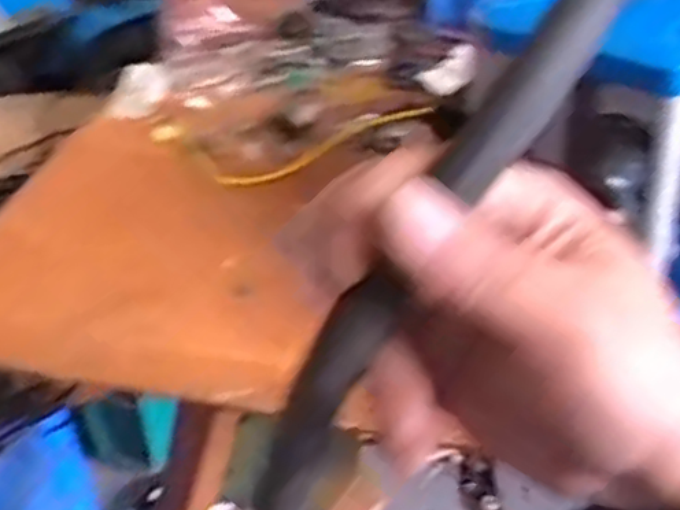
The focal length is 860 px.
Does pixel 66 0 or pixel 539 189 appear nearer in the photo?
pixel 539 189

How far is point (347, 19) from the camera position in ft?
2.988

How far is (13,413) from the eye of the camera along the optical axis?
3.498ft

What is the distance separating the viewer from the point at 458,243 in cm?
20.2

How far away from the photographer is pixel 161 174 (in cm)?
79.0

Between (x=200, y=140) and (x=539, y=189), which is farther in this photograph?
(x=200, y=140)

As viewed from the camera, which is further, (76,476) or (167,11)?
(76,476)

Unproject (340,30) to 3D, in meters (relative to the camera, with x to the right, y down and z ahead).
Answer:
(0.001, -0.238, 0.913)

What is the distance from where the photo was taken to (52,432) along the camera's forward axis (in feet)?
3.553

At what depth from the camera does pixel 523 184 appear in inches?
8.87

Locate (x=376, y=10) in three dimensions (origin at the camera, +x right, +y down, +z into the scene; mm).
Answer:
(39, -259, 906)

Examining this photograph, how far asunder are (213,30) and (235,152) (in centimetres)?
15.9

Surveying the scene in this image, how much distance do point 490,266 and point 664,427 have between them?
0.062 metres

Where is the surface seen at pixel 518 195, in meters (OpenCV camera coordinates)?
(0.047, -0.016, 0.222)

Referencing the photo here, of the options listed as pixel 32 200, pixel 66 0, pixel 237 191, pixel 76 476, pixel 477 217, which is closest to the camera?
pixel 477 217

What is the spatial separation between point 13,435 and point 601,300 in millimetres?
984

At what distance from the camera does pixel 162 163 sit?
0.791 metres

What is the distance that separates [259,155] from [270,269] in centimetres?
10.8

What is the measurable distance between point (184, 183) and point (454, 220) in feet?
1.989

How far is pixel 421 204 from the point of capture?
197mm

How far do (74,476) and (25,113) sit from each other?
540 millimetres

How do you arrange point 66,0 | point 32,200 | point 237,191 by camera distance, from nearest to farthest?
point 237,191 < point 32,200 < point 66,0

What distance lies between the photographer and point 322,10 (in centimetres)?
92.3
